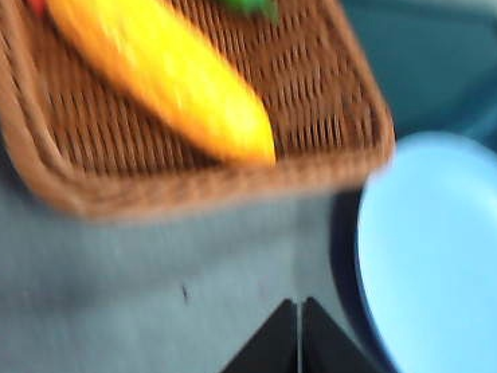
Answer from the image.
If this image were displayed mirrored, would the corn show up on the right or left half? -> right
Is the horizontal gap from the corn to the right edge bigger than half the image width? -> yes
